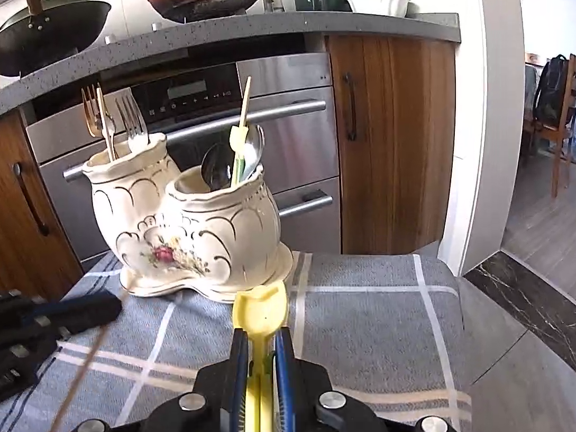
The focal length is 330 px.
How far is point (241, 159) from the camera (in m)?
0.274
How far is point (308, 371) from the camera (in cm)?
9.5
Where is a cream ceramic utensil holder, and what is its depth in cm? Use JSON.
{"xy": [175, 235], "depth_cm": 26.2}
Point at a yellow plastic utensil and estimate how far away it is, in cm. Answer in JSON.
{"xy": [261, 309], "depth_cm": 13.5}
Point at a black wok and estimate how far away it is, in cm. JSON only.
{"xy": [52, 29], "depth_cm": 45.3}
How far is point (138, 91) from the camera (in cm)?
47.5
